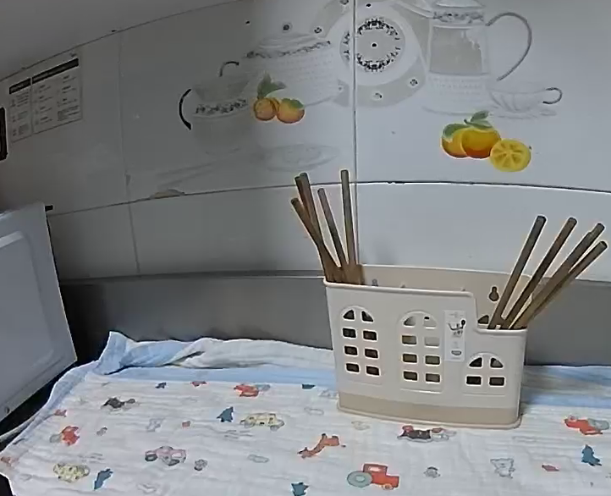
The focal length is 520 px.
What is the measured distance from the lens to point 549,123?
1.739 ft

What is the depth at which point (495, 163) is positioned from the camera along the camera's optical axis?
561mm

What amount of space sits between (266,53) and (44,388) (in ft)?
1.75

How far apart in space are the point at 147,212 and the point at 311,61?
1.002ft

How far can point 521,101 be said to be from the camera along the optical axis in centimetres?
53.5

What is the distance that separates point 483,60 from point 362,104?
0.15m

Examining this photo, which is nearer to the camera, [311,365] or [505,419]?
[505,419]

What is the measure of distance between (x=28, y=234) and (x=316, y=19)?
456mm

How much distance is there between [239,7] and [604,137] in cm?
46.5

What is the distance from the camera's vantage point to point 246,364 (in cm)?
65.4

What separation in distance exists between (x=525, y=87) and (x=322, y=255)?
0.29m

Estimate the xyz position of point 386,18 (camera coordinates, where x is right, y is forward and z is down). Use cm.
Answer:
(7.6, 56.4, -27.1)

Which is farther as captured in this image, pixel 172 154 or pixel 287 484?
pixel 172 154

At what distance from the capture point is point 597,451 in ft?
1.31

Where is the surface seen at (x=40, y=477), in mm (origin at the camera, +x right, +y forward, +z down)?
(-300, 471, 216)

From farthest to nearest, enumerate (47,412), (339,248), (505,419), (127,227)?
(127,227)
(47,412)
(339,248)
(505,419)

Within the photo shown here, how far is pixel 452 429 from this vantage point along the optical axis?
47.2 cm

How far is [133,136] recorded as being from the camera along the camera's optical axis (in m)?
0.70

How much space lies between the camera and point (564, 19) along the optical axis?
0.50m

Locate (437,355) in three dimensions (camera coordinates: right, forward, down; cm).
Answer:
(12.3, 47.2, 10.1)

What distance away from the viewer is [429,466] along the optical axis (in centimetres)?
42.3

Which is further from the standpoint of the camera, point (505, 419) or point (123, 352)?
point (123, 352)

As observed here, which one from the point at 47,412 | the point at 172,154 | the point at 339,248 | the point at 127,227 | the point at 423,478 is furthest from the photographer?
the point at 127,227
